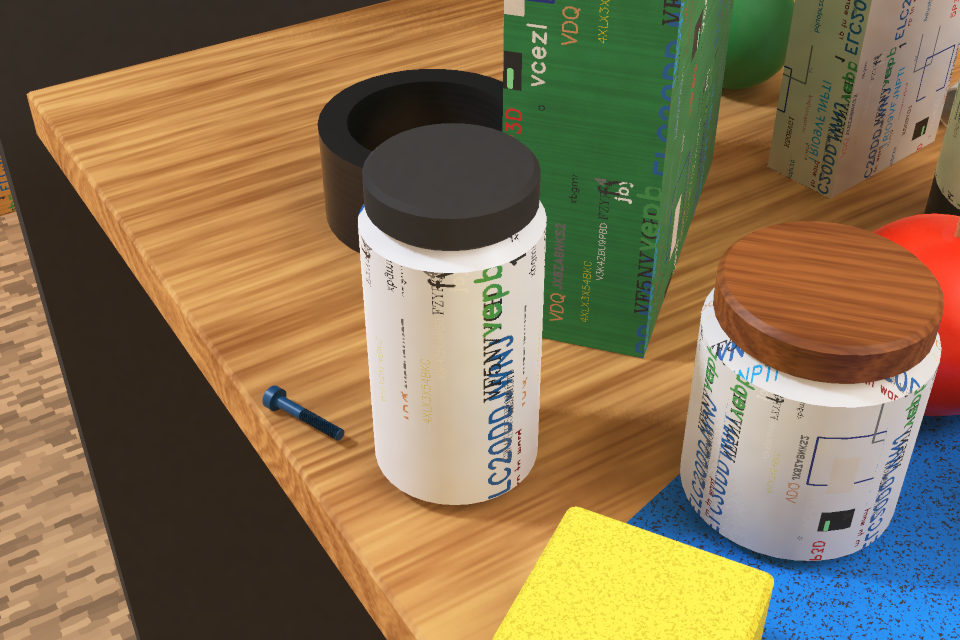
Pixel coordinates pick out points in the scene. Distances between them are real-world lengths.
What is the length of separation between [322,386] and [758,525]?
183 mm

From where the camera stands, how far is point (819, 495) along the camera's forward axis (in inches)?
15.51

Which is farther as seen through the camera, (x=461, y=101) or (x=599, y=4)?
(x=461, y=101)

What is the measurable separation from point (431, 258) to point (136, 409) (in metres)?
0.638

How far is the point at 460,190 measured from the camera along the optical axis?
0.371m

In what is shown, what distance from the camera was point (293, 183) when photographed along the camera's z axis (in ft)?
2.018

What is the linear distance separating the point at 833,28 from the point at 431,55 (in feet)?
0.838

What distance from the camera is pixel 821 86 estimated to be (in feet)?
1.897

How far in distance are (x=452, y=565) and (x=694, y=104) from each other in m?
0.216

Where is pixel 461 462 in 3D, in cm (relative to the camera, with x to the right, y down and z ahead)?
(-0.6, 4.9, 42.2)

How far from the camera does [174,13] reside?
794 millimetres

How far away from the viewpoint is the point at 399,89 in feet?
1.961

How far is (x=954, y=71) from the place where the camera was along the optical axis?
0.710 meters

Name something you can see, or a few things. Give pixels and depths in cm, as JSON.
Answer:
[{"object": "jar", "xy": [809, 388], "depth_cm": 37.2}]

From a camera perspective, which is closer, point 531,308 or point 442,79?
point 531,308

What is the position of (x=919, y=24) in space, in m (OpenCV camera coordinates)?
(0.207, -0.139, 0.576)

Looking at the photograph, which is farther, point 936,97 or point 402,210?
point 936,97

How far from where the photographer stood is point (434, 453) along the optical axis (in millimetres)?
420
